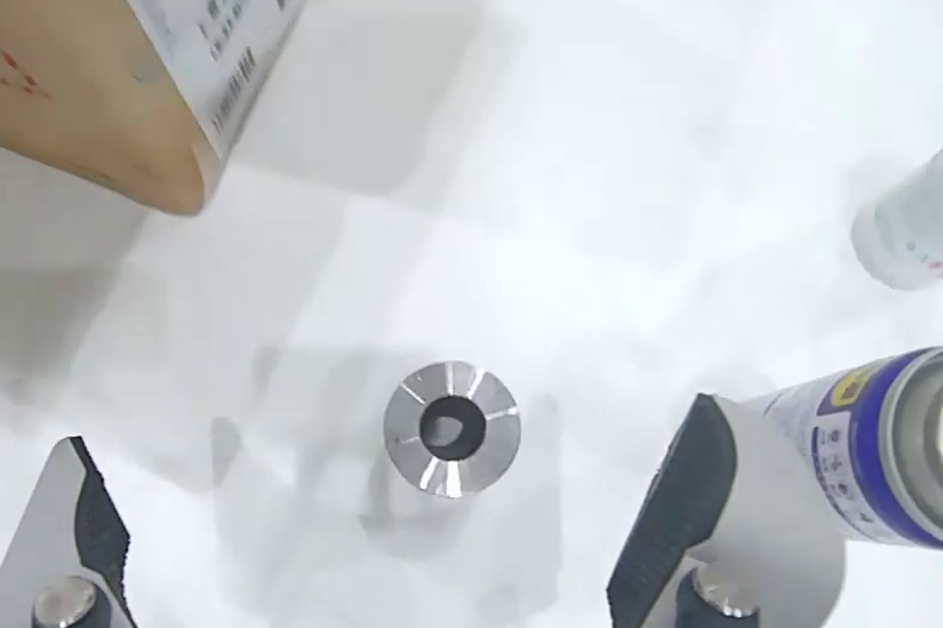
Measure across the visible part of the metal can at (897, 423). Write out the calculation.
Physical span ≈ 4.0 cm
Edge pixels: (890, 358), (912, 544)
Span in the image = sqrt((912 - 890)^2 + (544 - 358)^2) = 187 px
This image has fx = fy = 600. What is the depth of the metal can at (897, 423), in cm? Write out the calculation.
Distance from the camera = focal length * physical span / span in the image = 600 * 4.0 / 187 = 12.8 cm
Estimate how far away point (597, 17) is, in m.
0.24
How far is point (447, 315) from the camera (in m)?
0.23
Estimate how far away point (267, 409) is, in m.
0.22
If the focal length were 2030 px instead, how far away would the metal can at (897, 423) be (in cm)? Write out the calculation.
Distance from the camera = focal length * physical span / span in the image = 2030 * 4.0 / 187 = 43.4 cm
